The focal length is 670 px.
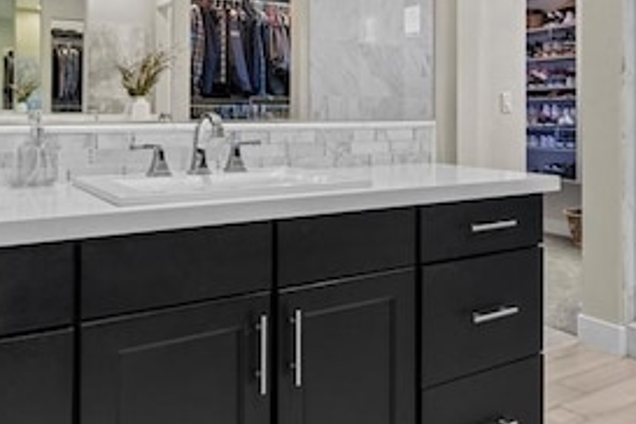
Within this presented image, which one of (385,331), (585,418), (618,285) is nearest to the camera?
(385,331)

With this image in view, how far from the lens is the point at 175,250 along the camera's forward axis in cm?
142

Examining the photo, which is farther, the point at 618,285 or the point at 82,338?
the point at 618,285

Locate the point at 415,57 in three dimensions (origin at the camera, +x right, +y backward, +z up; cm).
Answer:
(38, -253, 60)

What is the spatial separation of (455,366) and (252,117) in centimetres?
98

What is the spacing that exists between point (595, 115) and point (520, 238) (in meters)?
1.42

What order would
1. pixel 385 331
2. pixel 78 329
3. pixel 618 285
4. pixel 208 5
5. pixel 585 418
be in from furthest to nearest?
pixel 618 285
pixel 585 418
pixel 208 5
pixel 385 331
pixel 78 329

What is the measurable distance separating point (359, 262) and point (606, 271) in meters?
1.89

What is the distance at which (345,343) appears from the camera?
1.66 m

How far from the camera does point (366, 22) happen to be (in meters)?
2.42

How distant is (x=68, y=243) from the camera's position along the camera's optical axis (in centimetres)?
132

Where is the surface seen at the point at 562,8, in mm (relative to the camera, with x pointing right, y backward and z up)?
(2053, -5266, 1703)

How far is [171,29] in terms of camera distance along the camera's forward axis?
6.60ft

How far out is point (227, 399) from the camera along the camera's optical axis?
152 centimetres

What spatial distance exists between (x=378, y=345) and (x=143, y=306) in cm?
59

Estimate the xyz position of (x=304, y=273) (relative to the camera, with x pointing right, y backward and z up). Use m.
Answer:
(-0.02, -1.57, -0.13)

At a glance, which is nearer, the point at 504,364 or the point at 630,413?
the point at 504,364

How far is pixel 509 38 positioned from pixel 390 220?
2837 mm

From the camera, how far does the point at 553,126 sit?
18.1 ft

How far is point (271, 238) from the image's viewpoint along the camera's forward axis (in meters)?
1.52

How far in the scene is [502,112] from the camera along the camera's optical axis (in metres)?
4.13

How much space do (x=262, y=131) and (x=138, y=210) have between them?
2.87ft
